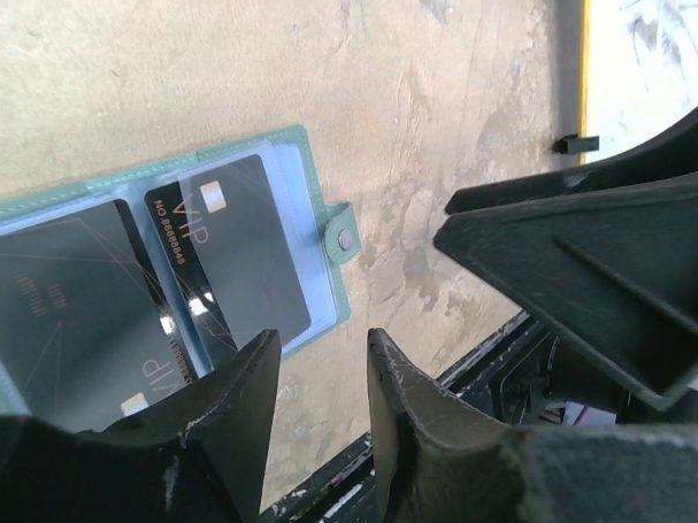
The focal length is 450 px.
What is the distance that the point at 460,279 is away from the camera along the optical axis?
1.071ft

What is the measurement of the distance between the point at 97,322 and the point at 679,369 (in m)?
0.182

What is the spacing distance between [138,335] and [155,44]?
0.109 m

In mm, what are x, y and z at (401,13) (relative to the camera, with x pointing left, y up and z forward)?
(-31, 145, 261)

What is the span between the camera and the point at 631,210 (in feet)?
0.414

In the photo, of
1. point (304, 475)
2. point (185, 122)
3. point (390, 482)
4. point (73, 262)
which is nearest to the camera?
point (390, 482)

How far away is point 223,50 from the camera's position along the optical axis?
7.35 inches

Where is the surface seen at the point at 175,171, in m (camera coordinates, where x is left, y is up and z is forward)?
(0.067, 0.034, 0.171)

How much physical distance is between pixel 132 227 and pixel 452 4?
25.4 centimetres

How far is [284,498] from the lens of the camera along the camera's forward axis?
231 millimetres

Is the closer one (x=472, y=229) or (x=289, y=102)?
(x=472, y=229)

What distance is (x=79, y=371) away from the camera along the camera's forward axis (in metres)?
0.151

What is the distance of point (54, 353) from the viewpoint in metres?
0.146

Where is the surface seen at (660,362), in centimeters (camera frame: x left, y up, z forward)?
(-9.1, -2.9, 12.9)

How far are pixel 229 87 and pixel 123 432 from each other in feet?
0.527

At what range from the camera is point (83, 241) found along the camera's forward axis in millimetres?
150

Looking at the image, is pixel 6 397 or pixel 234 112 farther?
pixel 234 112

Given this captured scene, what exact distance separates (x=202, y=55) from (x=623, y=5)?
1.215 ft

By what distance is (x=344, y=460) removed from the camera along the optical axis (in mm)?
258

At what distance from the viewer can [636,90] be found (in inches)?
15.61

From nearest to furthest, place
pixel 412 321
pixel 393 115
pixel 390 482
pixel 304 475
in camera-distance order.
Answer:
pixel 390 482 < pixel 304 475 < pixel 393 115 < pixel 412 321

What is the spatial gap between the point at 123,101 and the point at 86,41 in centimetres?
2.1

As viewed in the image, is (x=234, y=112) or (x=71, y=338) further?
(x=234, y=112)
